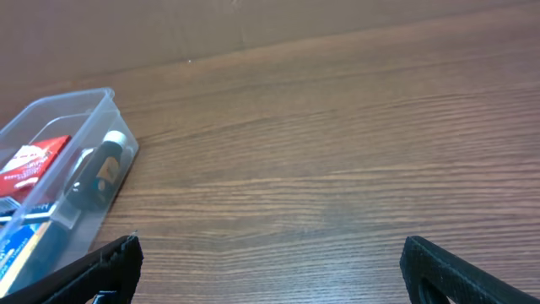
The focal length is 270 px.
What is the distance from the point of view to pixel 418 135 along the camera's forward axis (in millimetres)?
345

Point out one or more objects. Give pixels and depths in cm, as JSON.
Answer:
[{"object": "plain brown backdrop", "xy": [254, 26], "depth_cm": 58.5}]

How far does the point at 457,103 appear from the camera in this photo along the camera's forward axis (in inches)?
14.61

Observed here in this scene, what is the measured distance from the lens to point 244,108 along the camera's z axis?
0.460 metres

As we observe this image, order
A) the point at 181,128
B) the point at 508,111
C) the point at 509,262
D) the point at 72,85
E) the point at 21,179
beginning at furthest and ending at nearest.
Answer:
the point at 72,85 > the point at 181,128 > the point at 508,111 > the point at 21,179 > the point at 509,262

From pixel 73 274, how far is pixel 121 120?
38.4cm

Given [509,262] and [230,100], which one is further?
[230,100]

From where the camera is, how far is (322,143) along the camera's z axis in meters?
0.368

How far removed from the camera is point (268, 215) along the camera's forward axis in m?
0.306

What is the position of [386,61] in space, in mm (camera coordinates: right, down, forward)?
(207, -156, 475)

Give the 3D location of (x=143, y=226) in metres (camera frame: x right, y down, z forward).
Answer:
(-0.151, 0.092, 0.330)

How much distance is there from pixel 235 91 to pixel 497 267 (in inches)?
16.72

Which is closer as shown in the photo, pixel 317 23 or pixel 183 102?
pixel 183 102

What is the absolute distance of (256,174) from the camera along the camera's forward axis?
353 mm

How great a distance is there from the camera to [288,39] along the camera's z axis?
0.599m

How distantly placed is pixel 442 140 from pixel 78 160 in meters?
0.447

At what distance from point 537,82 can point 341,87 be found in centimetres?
25.8

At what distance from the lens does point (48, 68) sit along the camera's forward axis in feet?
2.240
